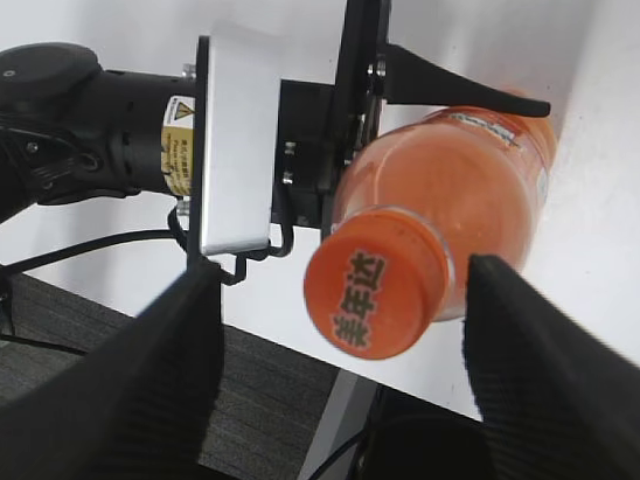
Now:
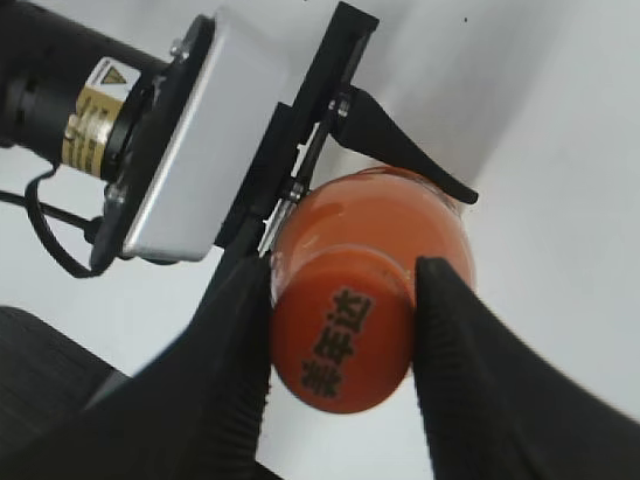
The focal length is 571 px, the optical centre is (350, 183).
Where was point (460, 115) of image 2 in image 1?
[537, 28]
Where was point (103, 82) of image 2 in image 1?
[176, 117]
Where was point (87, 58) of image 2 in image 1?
[159, 102]
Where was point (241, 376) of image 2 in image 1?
on the gripper
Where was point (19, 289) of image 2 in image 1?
hidden
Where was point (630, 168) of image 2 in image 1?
out of view
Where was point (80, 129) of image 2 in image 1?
[171, 162]
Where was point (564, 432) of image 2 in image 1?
on the gripper
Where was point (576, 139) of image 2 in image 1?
out of view
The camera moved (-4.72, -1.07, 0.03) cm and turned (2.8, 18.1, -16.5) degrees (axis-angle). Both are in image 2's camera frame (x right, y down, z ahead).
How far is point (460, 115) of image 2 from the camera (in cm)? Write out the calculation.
Same point in image 1: (537, 28)
Lens distortion: small
Corrected for the turn = (537, 28) rotated by (-2.8, -18.1, 16.5) degrees = (381, 96)
Disparity in x = 381 - 460 = -79 px
Pixels from centre = 381 - 350 = 31 px
Depth = (focal length · move right - pixels from centre · move ahead) / disparity = (571 · (-4.72) - 31 · 0.03) / (-79) = (-2695.12 - 0.93) / (-79) = -2696.05 / (-79) = 34.1 cm
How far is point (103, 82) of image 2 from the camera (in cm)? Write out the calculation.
Same point in image 1: (176, 117)
Lens distortion: small
Corrected for the turn = (176, 117) rotated by (-2.8, -18.1, 16.5) degrees = (-17, 55)
Disparity in x = -17 - 103 = -120 px
Pixels from centre = -17 - 350 = -367 px
Depth = (focal length · move right - pixels from centre · move ahead) / disparity = (571 · (-4.72) - (-367) · 0.03) / (-120) = (-2695.12 - (-11.01)) / (-120) = -2684.11 / (-120) = 22.4 cm
